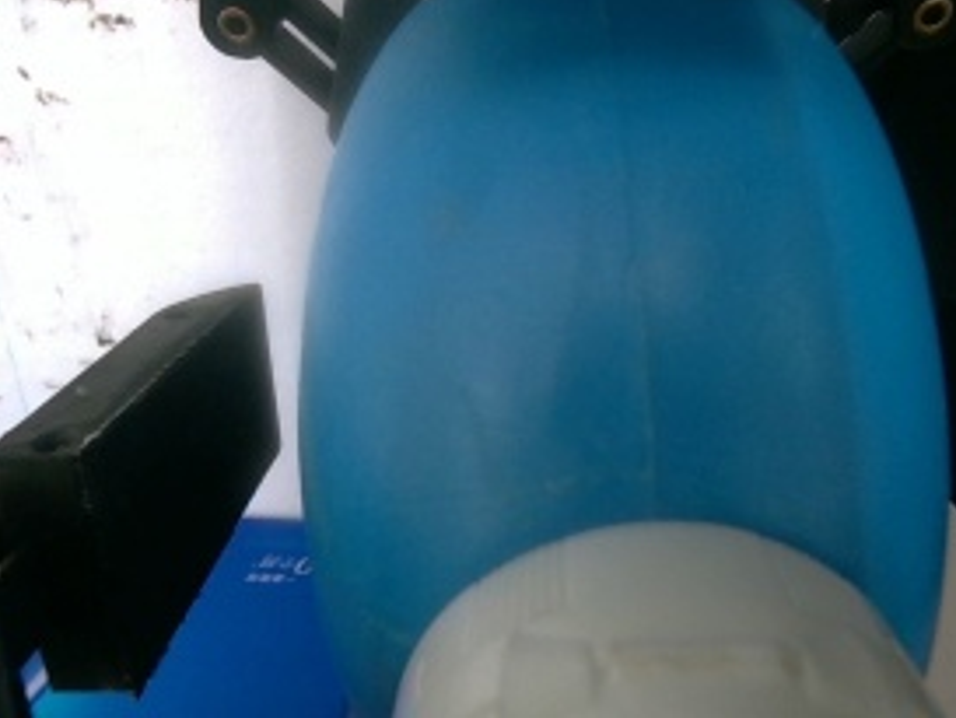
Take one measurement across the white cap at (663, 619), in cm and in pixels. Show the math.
Real span ≈ 3.3 cm
Opposite edges: (435, 619), (880, 619)
Span in pixels = 880 − 435 = 445 px
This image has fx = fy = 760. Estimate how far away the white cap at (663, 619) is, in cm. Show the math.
Depth = focal length × real span ÷ span in pixels = 760 × 3.3 ÷ 445 = 5.6 cm
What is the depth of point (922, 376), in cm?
6.7
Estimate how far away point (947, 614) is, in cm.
105.9
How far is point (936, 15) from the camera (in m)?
0.087
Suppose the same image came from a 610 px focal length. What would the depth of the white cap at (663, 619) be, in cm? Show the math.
Depth = focal length × real span ÷ span in pixels = 610 × 3.3 ÷ 445 = 4.5 cm
